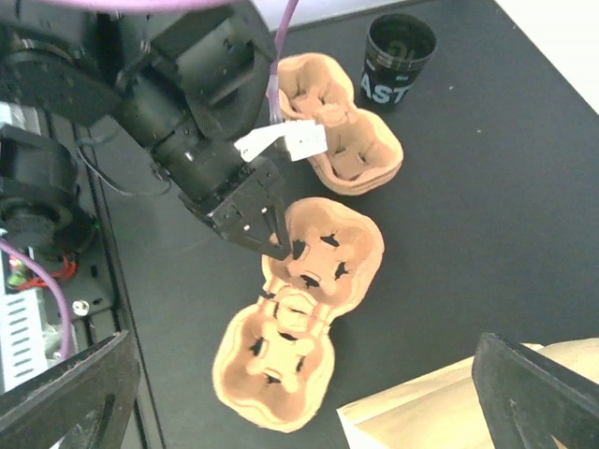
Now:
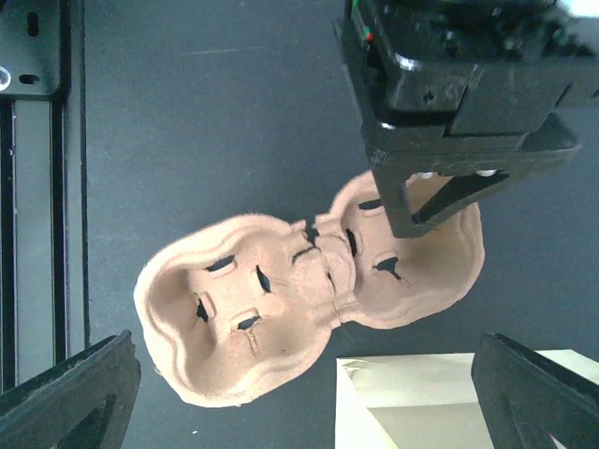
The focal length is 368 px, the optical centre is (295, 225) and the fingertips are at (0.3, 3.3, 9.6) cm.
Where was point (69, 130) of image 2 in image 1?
[125, 321]
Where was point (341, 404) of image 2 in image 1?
[345, 428]
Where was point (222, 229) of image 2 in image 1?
[229, 334]
